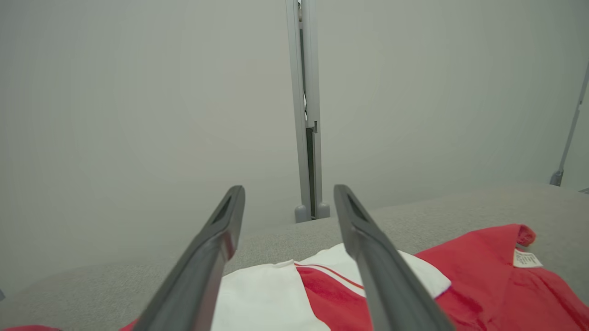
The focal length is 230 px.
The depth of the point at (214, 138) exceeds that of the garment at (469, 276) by 37.5 cm.
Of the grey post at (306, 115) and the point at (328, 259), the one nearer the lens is the point at (328, 259).
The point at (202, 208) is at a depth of 65.8 cm.
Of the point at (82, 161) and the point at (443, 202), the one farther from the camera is the point at (82, 161).
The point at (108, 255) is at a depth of 63.7 cm.
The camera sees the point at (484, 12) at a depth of 60.7 cm.
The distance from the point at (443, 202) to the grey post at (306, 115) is 40.6 cm.
